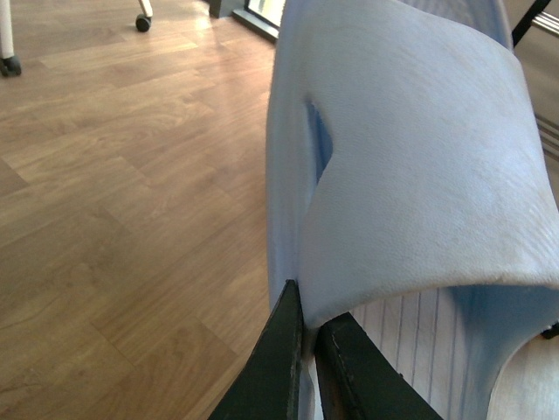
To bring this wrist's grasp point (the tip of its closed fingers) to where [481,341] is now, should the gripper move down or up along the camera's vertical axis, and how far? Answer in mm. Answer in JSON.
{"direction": "down", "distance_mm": 23}

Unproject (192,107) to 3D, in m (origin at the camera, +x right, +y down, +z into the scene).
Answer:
(-0.266, -0.326, 1.058)

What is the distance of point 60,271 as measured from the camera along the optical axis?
2.047 feet

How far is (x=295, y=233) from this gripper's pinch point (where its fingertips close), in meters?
0.018

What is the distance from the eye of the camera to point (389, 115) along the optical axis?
0.268 feet

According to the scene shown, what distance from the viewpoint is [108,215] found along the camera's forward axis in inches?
28.54

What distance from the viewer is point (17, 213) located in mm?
668

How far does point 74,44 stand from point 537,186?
53.82 inches

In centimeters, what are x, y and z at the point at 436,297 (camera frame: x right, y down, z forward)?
(6.0, 3.2, 13.3)

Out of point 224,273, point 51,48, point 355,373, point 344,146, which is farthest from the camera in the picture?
point 51,48

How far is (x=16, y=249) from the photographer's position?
2.050 ft

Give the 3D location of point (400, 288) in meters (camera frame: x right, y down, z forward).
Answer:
(0.024, 0.015, 0.069)

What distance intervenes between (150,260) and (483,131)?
0.678 meters

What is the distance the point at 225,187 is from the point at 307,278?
796 millimetres

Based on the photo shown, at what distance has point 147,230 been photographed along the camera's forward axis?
722mm

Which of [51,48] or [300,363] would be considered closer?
[300,363]

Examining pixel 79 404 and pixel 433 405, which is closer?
pixel 433 405

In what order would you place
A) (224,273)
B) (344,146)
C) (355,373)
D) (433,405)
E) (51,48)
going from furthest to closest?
1. (51,48)
2. (224,273)
3. (433,405)
4. (344,146)
5. (355,373)

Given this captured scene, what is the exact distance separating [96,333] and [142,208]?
280mm

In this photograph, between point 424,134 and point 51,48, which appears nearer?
point 424,134

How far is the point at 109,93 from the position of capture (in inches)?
39.08

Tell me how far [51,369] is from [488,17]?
2.175ft

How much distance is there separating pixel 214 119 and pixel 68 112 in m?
0.384

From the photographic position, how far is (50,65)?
3.287 ft

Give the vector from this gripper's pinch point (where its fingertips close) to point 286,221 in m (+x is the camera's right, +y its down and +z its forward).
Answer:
(-0.006, -0.020, 0.009)

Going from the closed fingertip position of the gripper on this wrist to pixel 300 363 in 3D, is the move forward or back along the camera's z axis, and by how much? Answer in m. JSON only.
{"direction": "back", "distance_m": 0.023}

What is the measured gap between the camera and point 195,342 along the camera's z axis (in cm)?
59.7
